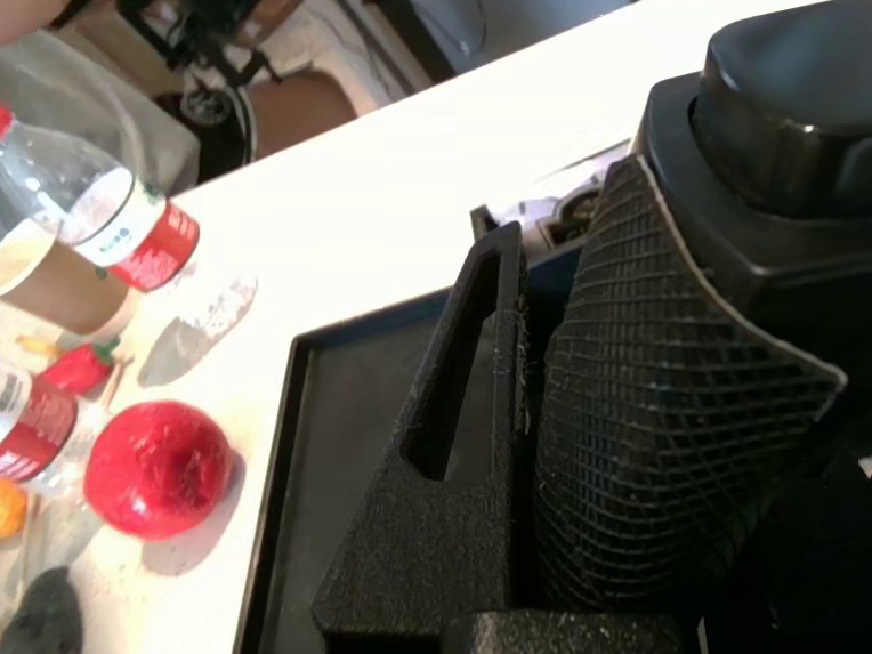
### Would the gripper, opening to 0.032 metres, be wide enough for the red apple? Answer in JSON.
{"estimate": false}

### From the red apple, is the tan paper cup down or up in the frame? Answer in JSON.
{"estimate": "up"}

